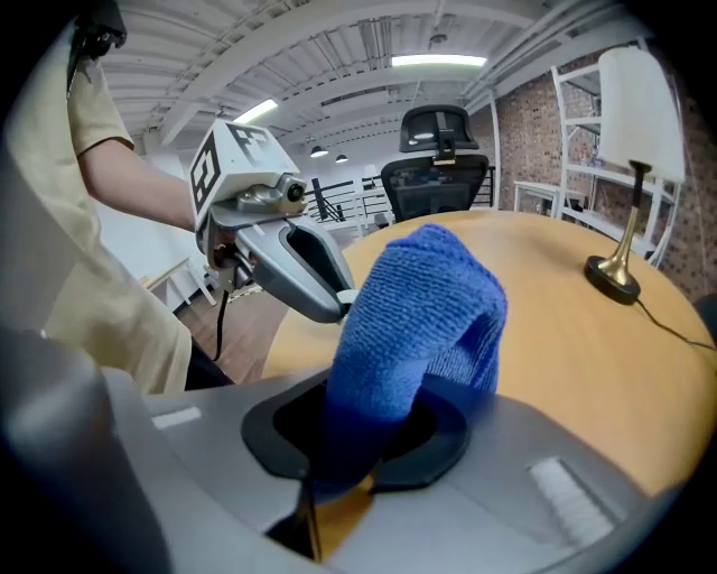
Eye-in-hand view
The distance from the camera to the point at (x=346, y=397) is 6.5cm.
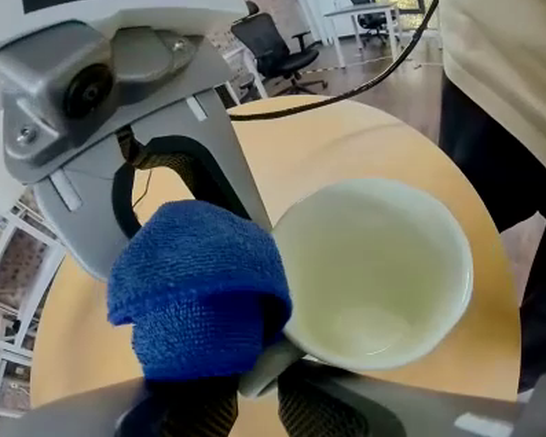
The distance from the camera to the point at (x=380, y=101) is 205.1cm.
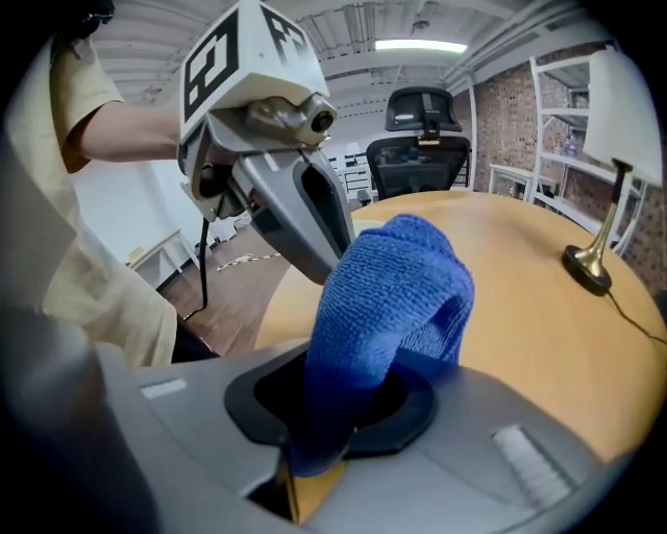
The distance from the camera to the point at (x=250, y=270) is 185.6cm.
